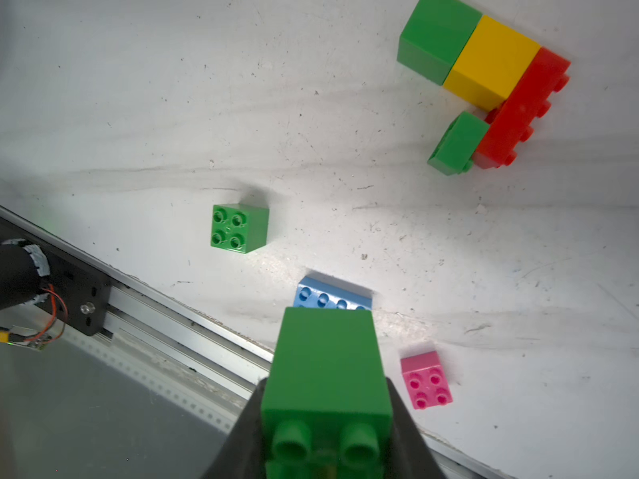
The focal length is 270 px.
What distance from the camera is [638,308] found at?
18.8 cm

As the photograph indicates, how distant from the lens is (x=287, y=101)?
22.6 centimetres

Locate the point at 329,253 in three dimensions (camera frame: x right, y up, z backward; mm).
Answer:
(9, -11, -235)

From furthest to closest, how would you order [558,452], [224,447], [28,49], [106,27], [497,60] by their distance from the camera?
[28,49]
[106,27]
[558,452]
[497,60]
[224,447]

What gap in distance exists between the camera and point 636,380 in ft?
0.639

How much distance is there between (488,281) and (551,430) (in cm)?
12.5

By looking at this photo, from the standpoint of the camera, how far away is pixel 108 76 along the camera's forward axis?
0.262 meters

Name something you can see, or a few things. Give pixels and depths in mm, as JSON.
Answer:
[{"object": "green cube", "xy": [326, 352], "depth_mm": 80}, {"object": "table", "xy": [366, 124], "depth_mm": 214}, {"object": "loose green brick", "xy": [239, 228], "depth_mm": 208}]

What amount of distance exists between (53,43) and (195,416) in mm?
382

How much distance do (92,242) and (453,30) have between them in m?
0.373

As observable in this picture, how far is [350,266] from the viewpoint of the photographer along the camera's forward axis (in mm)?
232

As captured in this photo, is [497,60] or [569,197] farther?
[569,197]

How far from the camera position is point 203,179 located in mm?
254

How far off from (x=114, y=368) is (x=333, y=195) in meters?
0.310

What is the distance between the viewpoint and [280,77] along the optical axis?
22.5 cm

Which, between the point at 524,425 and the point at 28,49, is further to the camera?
the point at 28,49

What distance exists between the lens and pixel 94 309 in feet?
0.963

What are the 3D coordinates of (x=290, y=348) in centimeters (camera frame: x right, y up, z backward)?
(-0.9, -3.1, -8.1)
